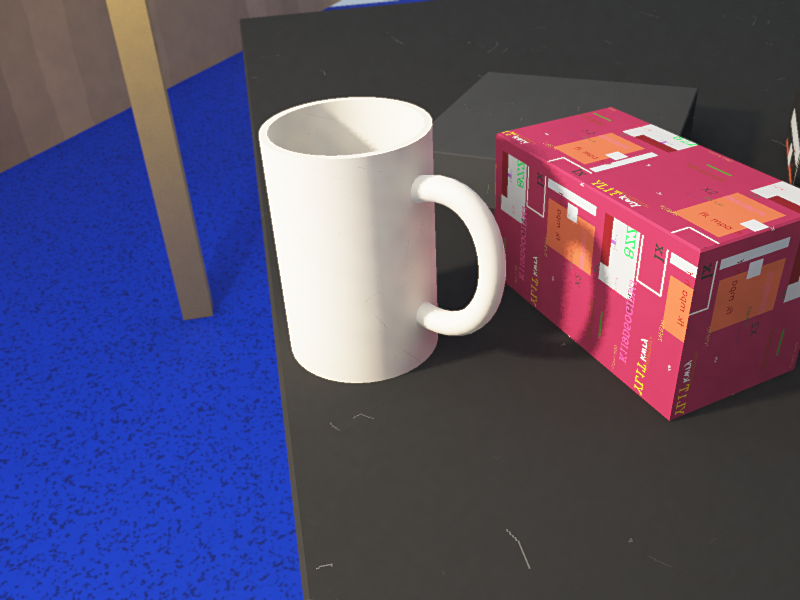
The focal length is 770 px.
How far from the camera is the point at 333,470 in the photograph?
0.28 metres

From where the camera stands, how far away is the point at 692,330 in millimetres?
270

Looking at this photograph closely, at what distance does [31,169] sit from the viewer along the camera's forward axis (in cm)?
265.8

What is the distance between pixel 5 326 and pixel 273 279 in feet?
5.53

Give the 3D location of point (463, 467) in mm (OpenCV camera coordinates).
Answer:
(23, 60, 277)

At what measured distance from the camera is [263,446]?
1446 mm

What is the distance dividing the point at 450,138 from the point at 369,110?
5.75 inches

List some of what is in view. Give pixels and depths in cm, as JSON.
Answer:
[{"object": "mug", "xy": [368, 237], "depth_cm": 28.4}]

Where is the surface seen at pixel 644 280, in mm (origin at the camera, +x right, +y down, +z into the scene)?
(89, -7, 282)

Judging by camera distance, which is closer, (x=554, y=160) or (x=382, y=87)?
(x=554, y=160)

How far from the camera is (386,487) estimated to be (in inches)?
10.66

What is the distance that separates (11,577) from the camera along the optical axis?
1.22m

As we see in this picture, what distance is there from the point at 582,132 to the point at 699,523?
174 millimetres

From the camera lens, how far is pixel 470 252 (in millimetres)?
408

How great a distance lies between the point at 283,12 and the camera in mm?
4122

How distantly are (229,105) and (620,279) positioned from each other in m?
3.04

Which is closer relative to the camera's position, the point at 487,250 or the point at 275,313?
the point at 487,250

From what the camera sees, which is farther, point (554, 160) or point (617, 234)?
point (554, 160)
